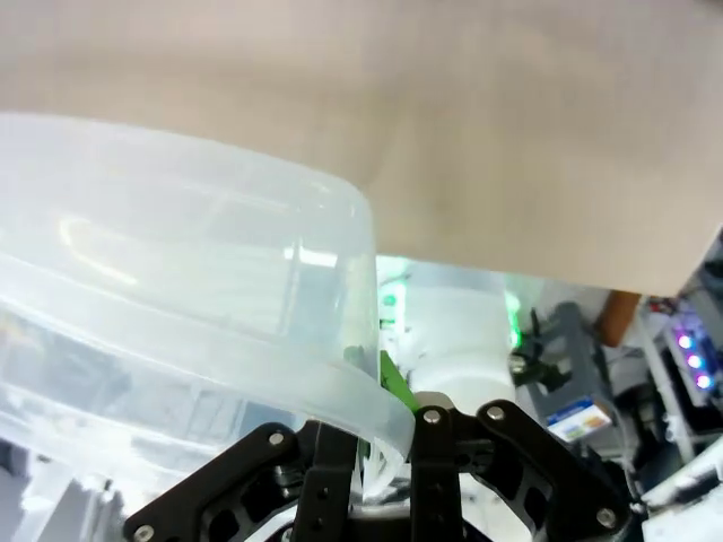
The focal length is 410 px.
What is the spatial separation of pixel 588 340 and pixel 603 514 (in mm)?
1674

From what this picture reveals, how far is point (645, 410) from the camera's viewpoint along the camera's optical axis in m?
1.684

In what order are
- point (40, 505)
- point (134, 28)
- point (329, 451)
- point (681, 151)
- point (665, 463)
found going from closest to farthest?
point (329, 451) → point (134, 28) → point (681, 151) → point (40, 505) → point (665, 463)

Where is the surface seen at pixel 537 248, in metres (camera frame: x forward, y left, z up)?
(0.311, -0.141, 0.024)

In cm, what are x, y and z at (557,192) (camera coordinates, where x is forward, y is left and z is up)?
(27.6, -14.4, 6.4)

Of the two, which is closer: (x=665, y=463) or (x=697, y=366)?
(x=665, y=463)

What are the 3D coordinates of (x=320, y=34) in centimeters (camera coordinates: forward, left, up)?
(21.5, 2.5, 14.7)

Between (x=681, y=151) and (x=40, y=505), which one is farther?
(x=40, y=505)

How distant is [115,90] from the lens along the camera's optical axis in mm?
238

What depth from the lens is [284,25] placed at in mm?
211

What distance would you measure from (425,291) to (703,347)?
1672mm

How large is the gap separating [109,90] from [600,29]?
13.30 inches

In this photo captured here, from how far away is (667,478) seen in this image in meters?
1.027

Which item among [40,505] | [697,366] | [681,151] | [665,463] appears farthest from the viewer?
[697,366]

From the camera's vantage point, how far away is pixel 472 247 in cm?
31.5

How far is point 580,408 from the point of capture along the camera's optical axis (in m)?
1.254

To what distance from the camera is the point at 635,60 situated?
201mm

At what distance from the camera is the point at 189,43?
218 millimetres

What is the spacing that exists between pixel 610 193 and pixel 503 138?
103mm

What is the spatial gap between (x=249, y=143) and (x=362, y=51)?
100mm

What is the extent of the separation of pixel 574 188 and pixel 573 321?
146.2cm

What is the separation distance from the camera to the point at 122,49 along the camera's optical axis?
21.7cm
